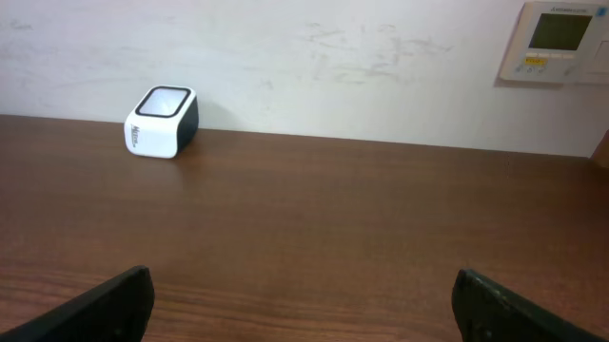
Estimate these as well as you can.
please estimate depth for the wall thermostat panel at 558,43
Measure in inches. Seen from the camera, the wall thermostat panel at 558,43 lies at a depth of 20.3 in.
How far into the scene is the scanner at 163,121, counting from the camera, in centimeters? From the lens, the scanner at 163,121 is about 49.3 cm away.
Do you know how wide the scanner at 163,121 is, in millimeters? Width-wise, the scanner at 163,121 comes in at 120 mm.
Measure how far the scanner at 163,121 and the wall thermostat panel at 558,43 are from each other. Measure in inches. The estimated distance from the wall thermostat panel at 558,43 to the scanner at 163,121 is 26.3 in.
